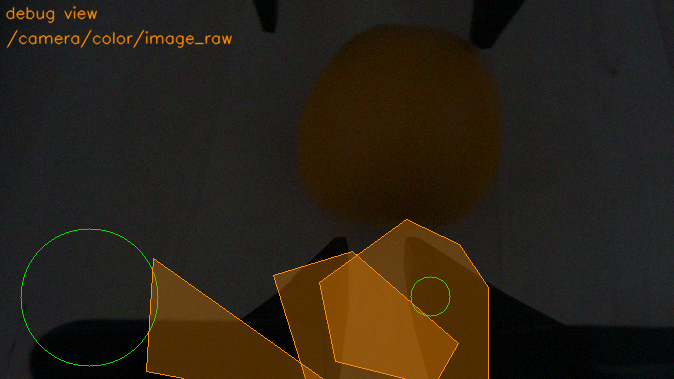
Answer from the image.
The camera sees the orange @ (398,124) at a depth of 111 mm.
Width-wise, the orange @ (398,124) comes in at 75 mm.
